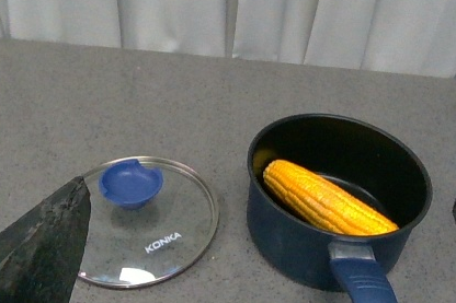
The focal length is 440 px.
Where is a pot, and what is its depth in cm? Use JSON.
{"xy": [346, 150], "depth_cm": 48.0}
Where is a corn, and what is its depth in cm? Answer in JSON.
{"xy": [328, 207], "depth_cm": 38.8}
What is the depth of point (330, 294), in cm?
38.4
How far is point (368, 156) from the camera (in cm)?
46.8
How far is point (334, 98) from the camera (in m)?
0.669
